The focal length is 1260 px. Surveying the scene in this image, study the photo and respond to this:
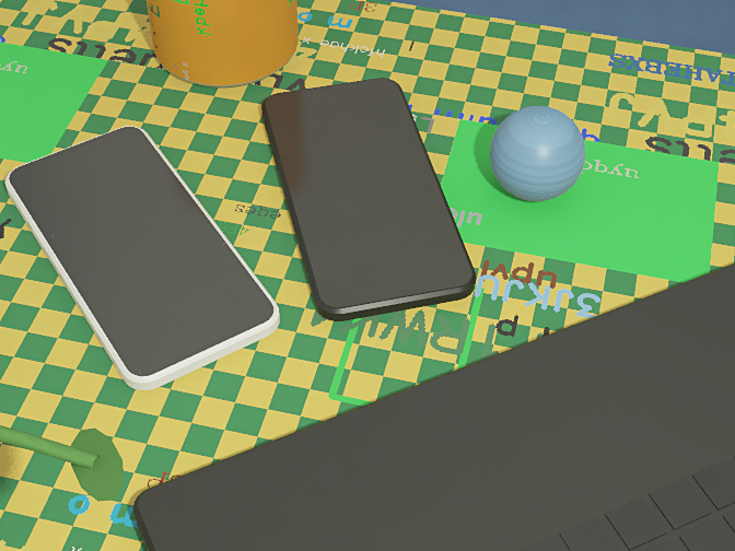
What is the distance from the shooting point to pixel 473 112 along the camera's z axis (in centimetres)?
61.5

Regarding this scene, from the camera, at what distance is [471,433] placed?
47.4cm

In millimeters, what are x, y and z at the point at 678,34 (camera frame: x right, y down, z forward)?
(437, -339, 1760)

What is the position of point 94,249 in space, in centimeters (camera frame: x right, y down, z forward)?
(-11.7, -1.1, 54.1)

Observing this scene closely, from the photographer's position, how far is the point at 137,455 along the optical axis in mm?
481

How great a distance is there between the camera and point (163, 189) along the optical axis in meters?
0.57

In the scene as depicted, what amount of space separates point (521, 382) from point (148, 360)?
0.15 meters

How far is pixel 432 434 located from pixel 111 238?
0.562 ft

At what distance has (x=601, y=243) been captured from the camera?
55.7 centimetres

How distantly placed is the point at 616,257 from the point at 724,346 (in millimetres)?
69

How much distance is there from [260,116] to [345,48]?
0.07 meters

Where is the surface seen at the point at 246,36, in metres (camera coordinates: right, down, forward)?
(-0.058, -0.114, 0.601)

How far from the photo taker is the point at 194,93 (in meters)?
0.62

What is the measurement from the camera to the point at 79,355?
0.51 meters

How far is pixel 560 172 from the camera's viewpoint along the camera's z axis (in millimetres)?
547

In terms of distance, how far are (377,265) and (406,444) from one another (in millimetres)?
95

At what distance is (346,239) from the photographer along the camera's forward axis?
21.49 inches
